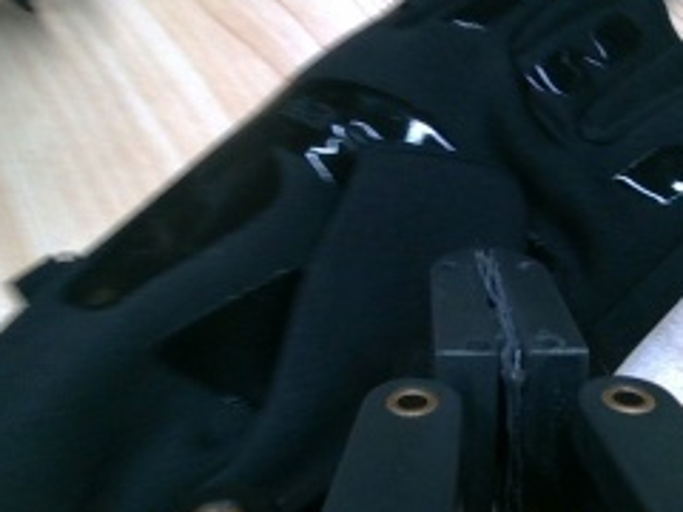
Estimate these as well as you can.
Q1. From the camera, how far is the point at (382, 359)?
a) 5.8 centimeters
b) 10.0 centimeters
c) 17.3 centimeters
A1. b) 10.0 centimeters

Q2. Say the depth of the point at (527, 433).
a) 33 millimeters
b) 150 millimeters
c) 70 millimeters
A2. c) 70 millimeters

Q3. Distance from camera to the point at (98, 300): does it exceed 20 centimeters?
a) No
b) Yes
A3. a) No

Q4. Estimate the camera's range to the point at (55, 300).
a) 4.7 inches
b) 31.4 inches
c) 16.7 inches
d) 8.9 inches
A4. a) 4.7 inches

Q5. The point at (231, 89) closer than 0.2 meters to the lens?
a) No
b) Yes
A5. b) Yes

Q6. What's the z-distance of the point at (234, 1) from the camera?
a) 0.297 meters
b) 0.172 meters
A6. b) 0.172 meters

